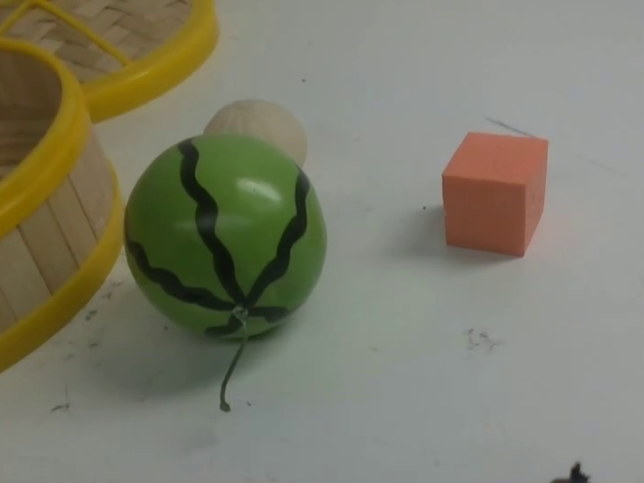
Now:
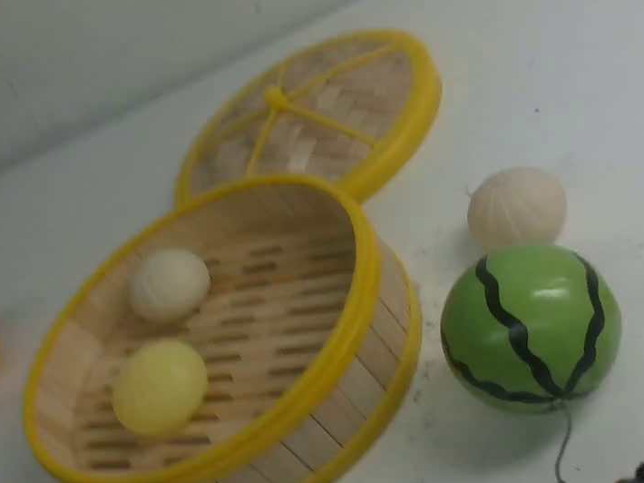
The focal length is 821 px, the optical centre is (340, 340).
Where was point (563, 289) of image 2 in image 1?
[270, 186]
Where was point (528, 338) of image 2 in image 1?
[217, 219]
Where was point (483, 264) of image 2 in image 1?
[189, 140]
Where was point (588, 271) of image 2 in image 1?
[300, 175]
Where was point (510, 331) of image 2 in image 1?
[200, 215]
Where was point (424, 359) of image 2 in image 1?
[112, 279]
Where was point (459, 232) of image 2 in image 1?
hidden
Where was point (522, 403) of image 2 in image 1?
[199, 306]
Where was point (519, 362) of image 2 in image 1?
[202, 248]
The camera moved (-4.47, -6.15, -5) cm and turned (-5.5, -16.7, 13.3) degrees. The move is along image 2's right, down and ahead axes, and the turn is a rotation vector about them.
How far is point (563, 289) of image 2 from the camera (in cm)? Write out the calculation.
Match in image 1: (270, 186)
Lens distortion: small
Corrected for the turn = (270, 186) rotated by (5.5, 16.7, -13.3) degrees = (466, 93)
Parallax in y = 93 − 289 = -196 px
Pixels from centre = 93 − 340 = -247 px
Depth = (focal length × move down − pixels from centre × move ahead) / parallax = (821 × (-6.15) − (-247) × (-5)) / (-196) = (-5049.15 − 1235) / (-196) = -6284.15 / (-196) = 32.1 cm
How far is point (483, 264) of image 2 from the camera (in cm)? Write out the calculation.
Match in image 1: (189, 140)
Lens distortion: small
Corrected for the turn = (189, 140) rotated by (5.5, 16.7, -13.3) degrees = (376, 72)
Parallax in y = 72 − 264 = -192 px
Pixels from centre = 72 − 340 = -268 px
Depth = (focal length × move down − pixels from centre × move ahead) / parallax = (821 × (-6.15) − (-268) × (-5)) / (-192) = (-5049.15 − 1340) / (-192) = -6389.15 / (-192) = 33.3 cm
